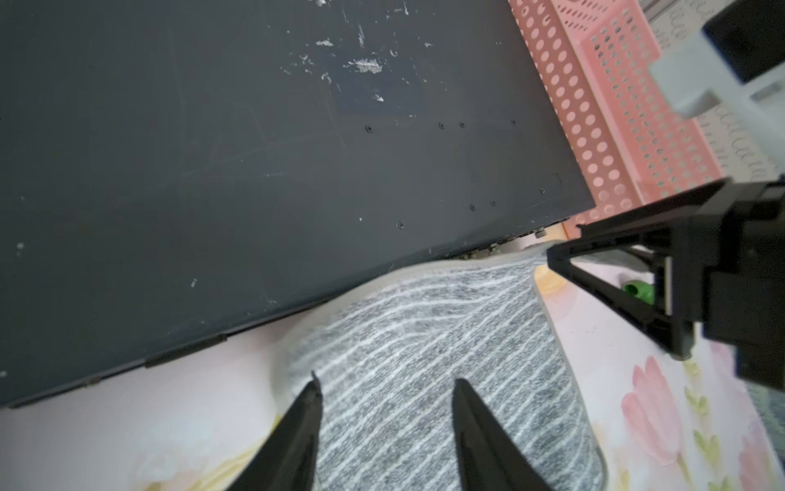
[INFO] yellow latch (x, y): not in view
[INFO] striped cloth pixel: [424, 340]
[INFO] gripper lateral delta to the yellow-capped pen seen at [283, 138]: no yellow-capped pen in view
